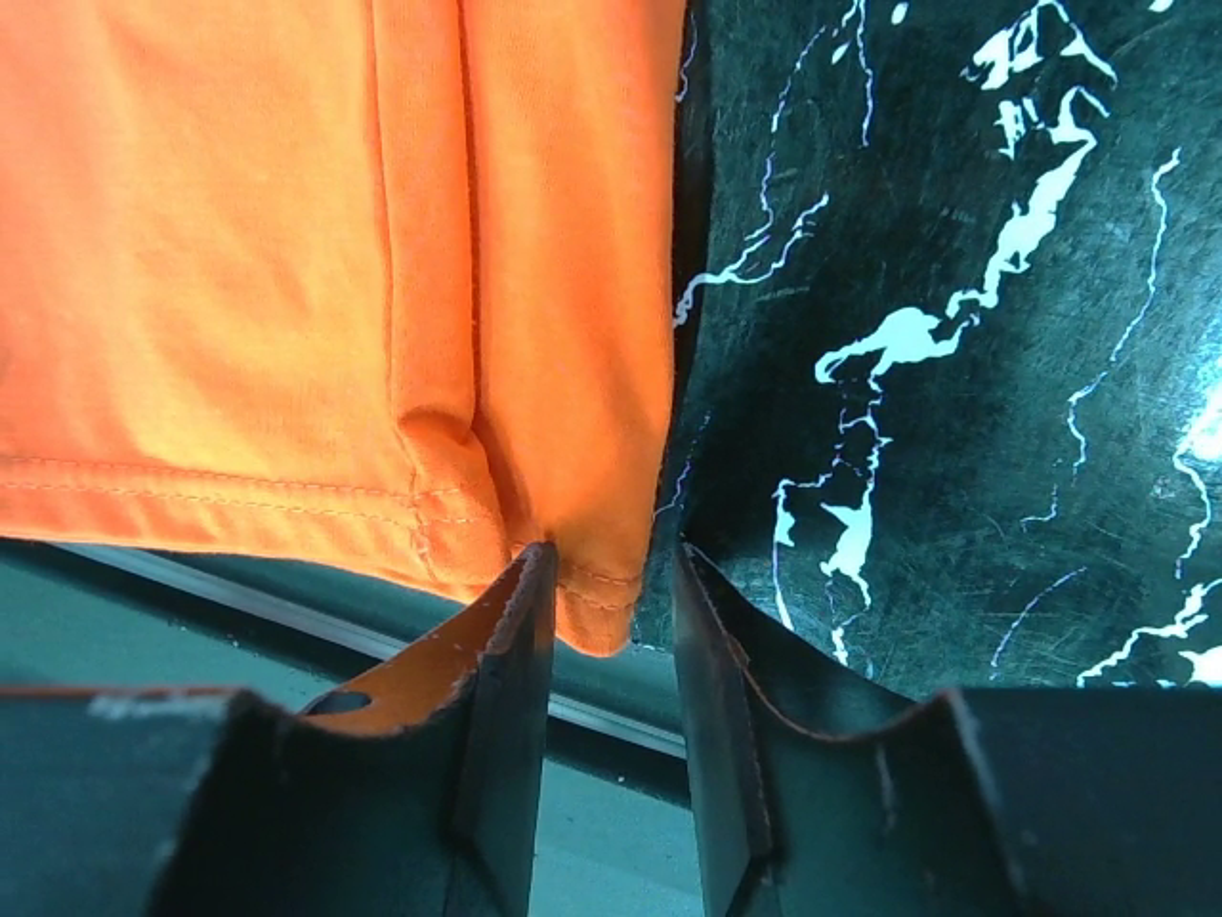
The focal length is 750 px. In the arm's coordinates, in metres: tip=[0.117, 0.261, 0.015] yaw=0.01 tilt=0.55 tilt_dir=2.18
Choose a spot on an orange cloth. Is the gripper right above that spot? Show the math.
Orange cloth: at (337, 249)
Going straight down, the gripper lands at: (609, 564)
Offset right in the image ≈ -0.047 m
Offset up in the image ≈ 0.059 m
Image right, in the arm's axes = (cos(yaw), sin(yaw)) = (cos(0.01), sin(0.01)) = (1.000, 0.010)
Image up, in the arm's axes = (-sin(yaw), cos(yaw)) = (-0.010, 1.000)
Move = offset right · image right + offset up · image up = -0.047 · (1.000, 0.010) + 0.059 · (-0.010, 1.000) = (-0.048, 0.059) m
Target = tip + move = (0.117, 0.261) + (-0.048, 0.059) = (0.069, 0.320) m
Distance to move = √((-0.048)² + 0.059²) = 0.076 m
Lined up (within 0.02 m)? 0.076 ≥ 0.02, so no
